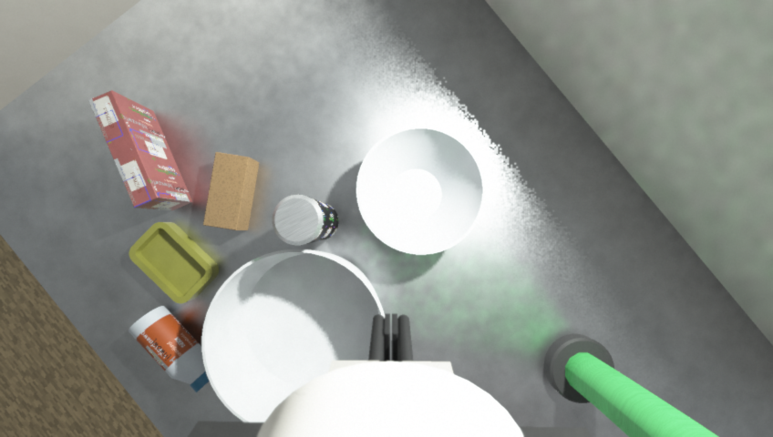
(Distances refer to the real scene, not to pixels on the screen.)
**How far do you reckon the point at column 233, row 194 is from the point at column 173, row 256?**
5 inches

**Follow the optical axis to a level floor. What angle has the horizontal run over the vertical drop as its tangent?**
1°

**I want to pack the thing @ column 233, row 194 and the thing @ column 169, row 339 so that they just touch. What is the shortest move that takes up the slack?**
5 inches

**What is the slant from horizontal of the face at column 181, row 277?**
0°

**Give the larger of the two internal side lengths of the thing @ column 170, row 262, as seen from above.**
4 inches

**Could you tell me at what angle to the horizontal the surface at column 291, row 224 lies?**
0°

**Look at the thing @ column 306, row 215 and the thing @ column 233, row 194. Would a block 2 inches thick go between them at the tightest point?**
yes

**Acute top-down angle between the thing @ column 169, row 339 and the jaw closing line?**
47°

